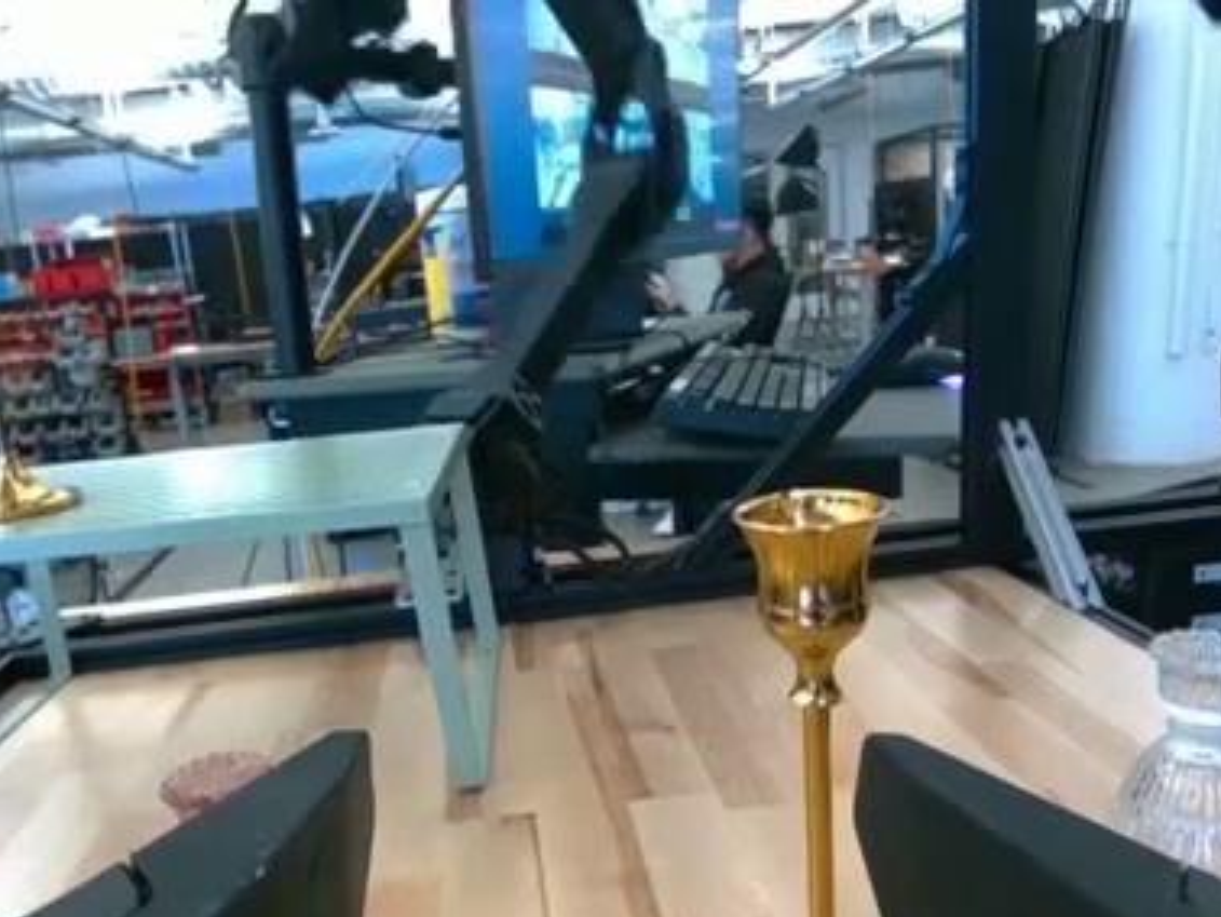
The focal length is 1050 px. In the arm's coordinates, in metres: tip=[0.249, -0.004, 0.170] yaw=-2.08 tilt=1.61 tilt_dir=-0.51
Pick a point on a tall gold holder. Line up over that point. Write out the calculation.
Tall gold holder: pixel (808, 529)
Spot straight below the gripper: below the image
Offset right in the image ≈ 0.045 m
Offset up in the image ≈ 0.103 m
Image right, in the arm's axes = (cos(yaw), sin(yaw)) = (cos(-2.08), sin(-2.08)) = (-0.487, -0.873)
Image up, in the arm's axes = (-sin(yaw), cos(yaw)) = (0.873, -0.487)
Move = offset right · image right + offset up · image up = 0.045 · (-0.487, -0.873) + 0.103 · (0.873, -0.487) = (0.068, -0.089) m
Goal = tip + move = (0.249, -0.004) + (0.068, -0.089) = (0.317, -0.093) m
Length of the move = √(0.068² + (-0.089)²) = 0.112 m
Lined up before the move (within 0.02 m)? 0.112 ≥ 0.02, so no
